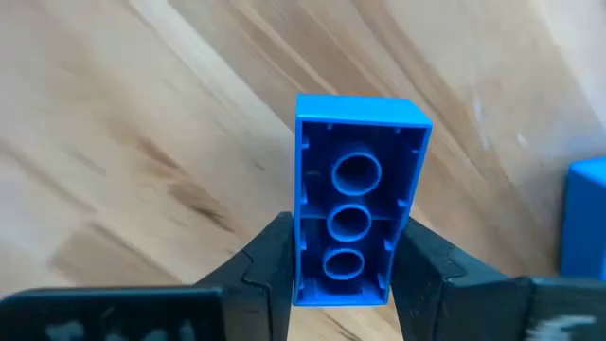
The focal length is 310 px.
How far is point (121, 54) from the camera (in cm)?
10.8
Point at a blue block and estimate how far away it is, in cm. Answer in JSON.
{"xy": [352, 198], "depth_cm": 8.4}
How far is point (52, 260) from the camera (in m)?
0.144
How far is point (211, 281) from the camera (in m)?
0.060
